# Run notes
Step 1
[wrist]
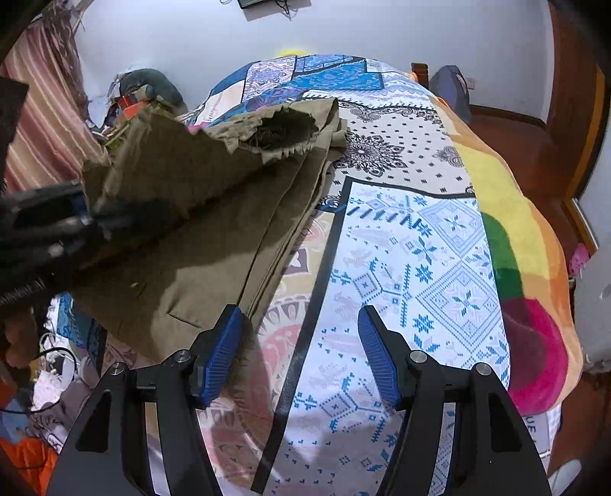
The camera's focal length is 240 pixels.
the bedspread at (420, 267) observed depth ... 14.3 cm
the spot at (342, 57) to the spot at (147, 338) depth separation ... 43.0 cm
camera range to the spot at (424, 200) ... 18.1 cm
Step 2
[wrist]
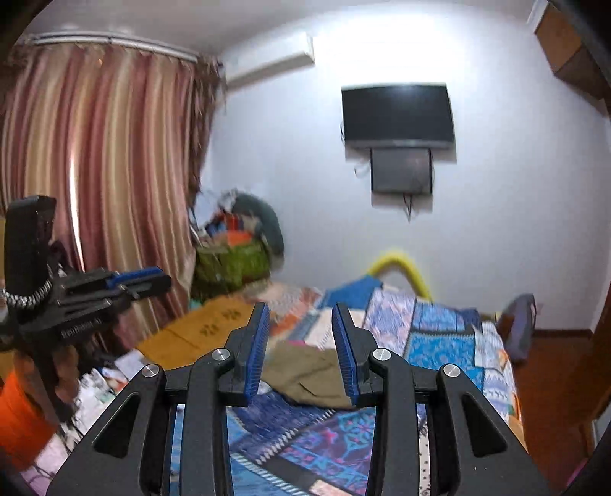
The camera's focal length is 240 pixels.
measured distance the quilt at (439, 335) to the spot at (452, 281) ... 92.8 cm
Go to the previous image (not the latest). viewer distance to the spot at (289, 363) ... 11.4 cm
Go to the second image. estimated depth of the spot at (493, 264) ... 116.0 cm
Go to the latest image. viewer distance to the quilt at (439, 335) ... 62.2 cm
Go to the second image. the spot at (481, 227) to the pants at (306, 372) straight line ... 138.3 cm
